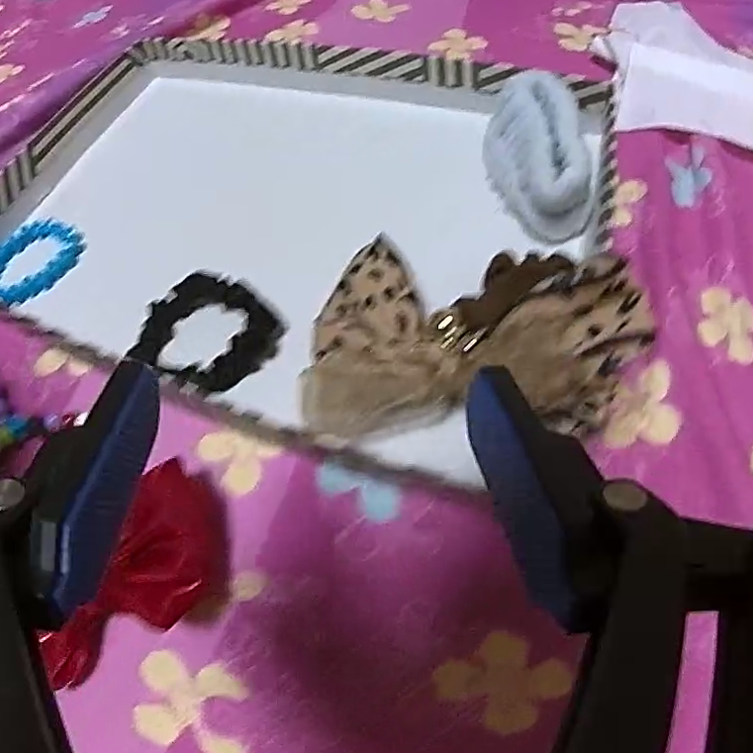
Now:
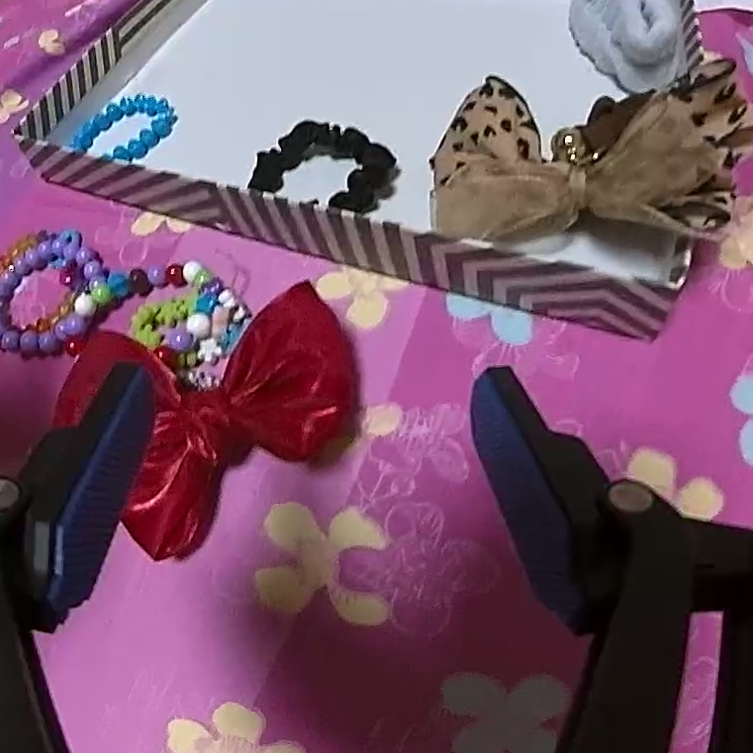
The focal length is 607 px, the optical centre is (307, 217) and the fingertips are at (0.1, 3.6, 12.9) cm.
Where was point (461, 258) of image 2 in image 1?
[321, 449]
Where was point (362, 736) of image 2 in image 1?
out of view
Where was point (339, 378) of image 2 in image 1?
[202, 555]
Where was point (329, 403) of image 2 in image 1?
[192, 578]
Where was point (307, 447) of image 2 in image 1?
[165, 621]
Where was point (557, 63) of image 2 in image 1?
[462, 206]
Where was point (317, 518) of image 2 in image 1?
[187, 667]
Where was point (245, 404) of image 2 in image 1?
[120, 568]
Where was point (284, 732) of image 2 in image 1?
out of view
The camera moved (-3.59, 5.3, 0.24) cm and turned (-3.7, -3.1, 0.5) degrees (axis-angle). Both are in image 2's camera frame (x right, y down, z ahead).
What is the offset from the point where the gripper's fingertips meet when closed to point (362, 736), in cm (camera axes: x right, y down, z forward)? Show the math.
In image 1: out of view, so can't triangulate
Depth ≈ 13.1 cm
Right of the camera ≈ 1.7 cm
Down from the camera ≈ 15.5 cm
From the fingertips = (right, down, depth) - fingertips = (1.7, 15.5, 13.1) - (0.1, 3.6, 12.9) = (1.6, 11.9, 0.2) cm
Is that point where the fingertips would close? no
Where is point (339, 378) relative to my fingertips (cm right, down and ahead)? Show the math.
In image 1: (202, 555)
Lens distortion: too large to triangulate
Depth ≈ 19.6 cm
Right of the camera = (x - centre x) · depth / focal length = (339 - 307) · 19.6 / 607 = 1.0 cm
Down from the camera = (y - centre y) · depth / focal length = (378 - 217) · 19.6 / 607 = 5.2 cm
From the fingertips = (right, down, depth) - fingertips = (1.0, 5.2, 19.6) - (0.1, 3.6, 12.9) = (0.9, 1.6, 6.7) cm
Is that point where the fingertips would close? no
